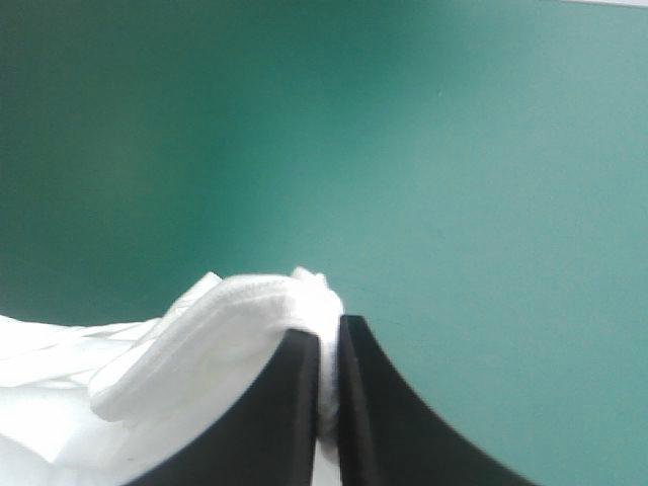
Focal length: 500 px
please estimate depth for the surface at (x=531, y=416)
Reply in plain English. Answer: 374 millimetres.
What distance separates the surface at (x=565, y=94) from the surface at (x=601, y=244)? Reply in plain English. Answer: 153 millimetres
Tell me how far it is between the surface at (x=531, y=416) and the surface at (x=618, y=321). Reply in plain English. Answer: I get 104 millimetres.
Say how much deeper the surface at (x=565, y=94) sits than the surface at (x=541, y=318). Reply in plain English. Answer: Approximately 81 millimetres.
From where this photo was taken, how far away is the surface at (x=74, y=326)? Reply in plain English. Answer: Estimated at 424 millimetres.
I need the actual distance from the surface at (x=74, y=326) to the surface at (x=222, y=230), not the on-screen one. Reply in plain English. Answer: Roughly 145 millimetres.
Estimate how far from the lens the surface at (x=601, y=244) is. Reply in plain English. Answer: 421 millimetres.
